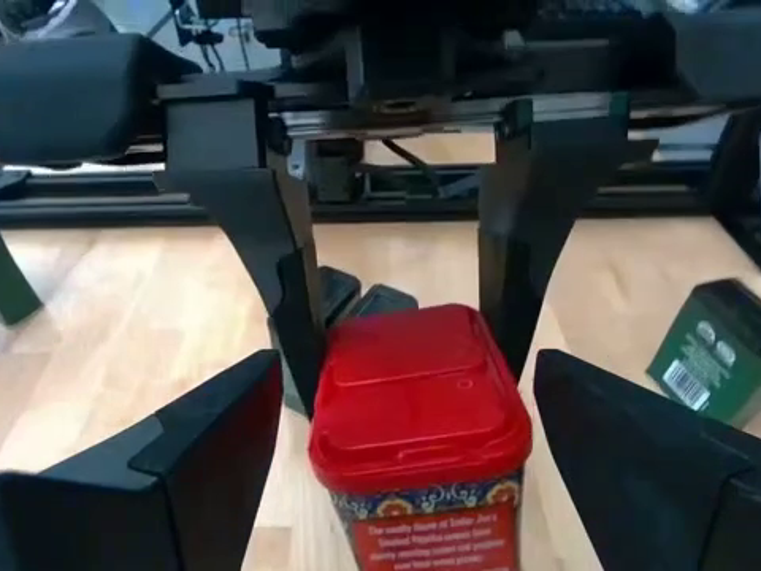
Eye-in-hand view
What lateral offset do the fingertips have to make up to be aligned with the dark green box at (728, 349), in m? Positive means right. 0.194
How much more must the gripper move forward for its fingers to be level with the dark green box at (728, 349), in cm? 15.8
